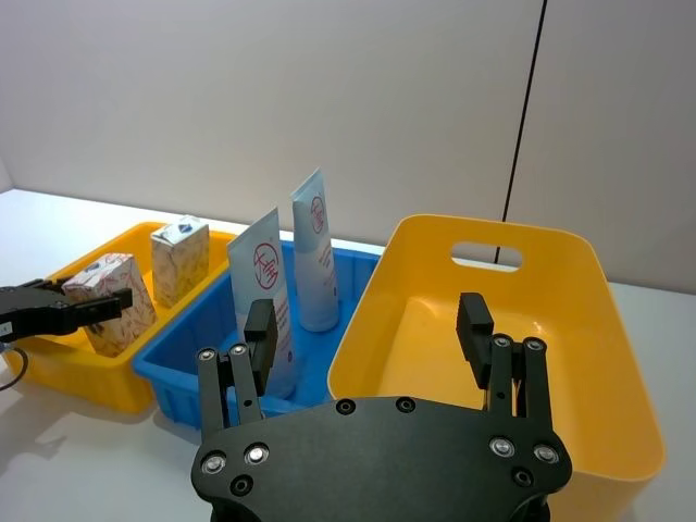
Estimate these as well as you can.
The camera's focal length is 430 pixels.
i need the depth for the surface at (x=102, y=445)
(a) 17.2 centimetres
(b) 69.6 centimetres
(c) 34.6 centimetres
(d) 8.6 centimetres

(c)

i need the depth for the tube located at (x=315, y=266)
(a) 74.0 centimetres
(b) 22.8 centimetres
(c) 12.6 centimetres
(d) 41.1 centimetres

(d)

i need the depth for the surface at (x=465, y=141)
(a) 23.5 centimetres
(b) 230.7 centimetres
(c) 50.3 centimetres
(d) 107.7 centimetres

(c)

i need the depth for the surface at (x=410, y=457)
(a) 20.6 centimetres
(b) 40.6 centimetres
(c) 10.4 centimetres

(c)

